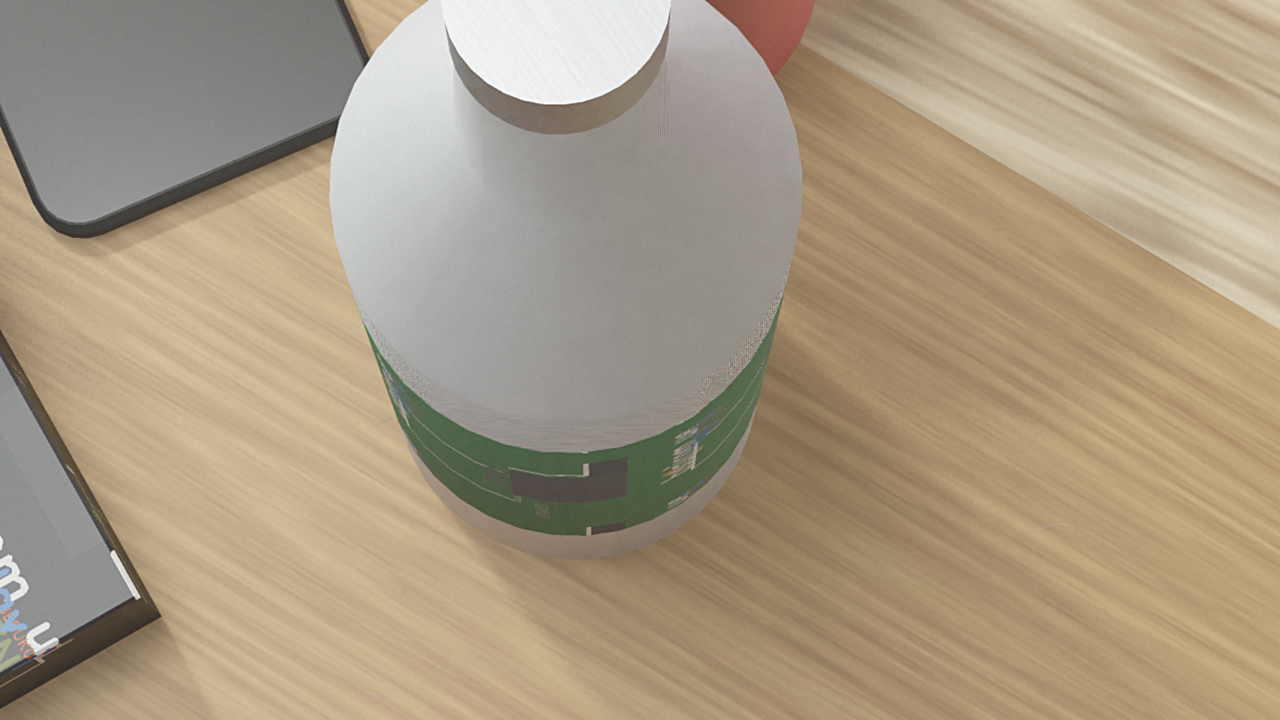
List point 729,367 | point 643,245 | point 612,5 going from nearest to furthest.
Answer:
point 612,5
point 643,245
point 729,367

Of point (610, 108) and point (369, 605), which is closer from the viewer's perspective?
point (610, 108)

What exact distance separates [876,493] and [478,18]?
0.310 m

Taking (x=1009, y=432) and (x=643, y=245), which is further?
(x=1009, y=432)

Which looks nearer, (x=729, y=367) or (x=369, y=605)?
(x=729, y=367)

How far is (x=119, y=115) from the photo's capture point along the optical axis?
783 mm

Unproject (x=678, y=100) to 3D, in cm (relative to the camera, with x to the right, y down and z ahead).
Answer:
(0.6, -3.8, 55.2)

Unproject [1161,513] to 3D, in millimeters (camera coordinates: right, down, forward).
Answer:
(109, 32, 778)

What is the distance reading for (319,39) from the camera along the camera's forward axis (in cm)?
78.6

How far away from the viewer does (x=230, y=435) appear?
779 mm

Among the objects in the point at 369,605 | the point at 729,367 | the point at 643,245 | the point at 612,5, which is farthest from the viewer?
the point at 369,605

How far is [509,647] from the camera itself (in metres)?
0.772

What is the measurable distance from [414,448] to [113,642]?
0.085m

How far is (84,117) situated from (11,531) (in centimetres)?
9.6

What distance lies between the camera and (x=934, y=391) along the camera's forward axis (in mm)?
782

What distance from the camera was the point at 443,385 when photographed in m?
0.593

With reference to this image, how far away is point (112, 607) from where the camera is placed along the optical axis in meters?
0.735

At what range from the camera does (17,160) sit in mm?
782

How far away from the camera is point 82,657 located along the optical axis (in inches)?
30.11

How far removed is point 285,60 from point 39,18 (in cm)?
5.3

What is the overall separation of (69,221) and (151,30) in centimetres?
4.4

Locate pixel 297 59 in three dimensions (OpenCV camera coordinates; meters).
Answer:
(-0.072, -0.063, 0.785)

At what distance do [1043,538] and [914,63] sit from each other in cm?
10.5
